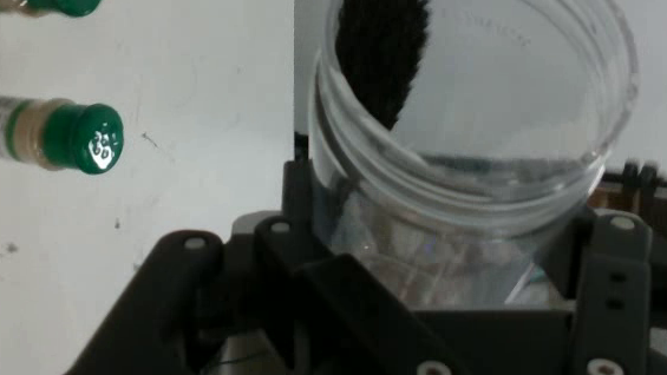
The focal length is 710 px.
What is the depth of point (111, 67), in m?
0.52
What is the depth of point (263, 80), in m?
0.72
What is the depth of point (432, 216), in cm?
14.5
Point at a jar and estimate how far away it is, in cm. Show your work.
Position in the image: (56, 135)
Opposite edges: (24, 162), (29, 99)
Size in the image = sqrt((29 - 24)**2 + (162 - 99)**2) = 63 px
Physical size ~ 3.2 cm
Depth = focal length * physical size / size in the image = 710 * 3.2 / 63 = 36.1 cm
